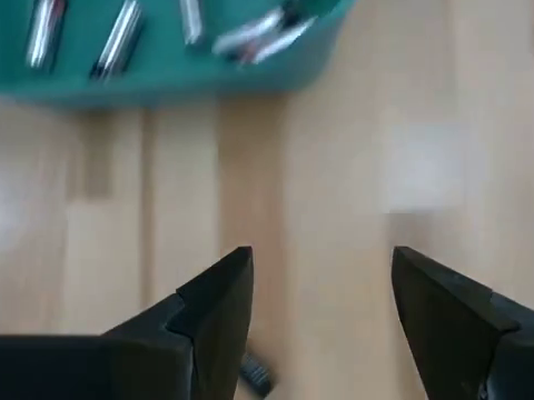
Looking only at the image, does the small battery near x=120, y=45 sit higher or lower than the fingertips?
higher
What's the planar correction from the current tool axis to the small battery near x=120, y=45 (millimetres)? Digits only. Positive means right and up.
-102, 67
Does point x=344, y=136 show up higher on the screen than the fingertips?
yes
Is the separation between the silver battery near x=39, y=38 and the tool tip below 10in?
yes
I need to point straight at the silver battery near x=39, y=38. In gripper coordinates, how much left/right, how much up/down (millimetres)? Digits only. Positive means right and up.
-149, 71
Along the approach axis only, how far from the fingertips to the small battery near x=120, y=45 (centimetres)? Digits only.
11.4
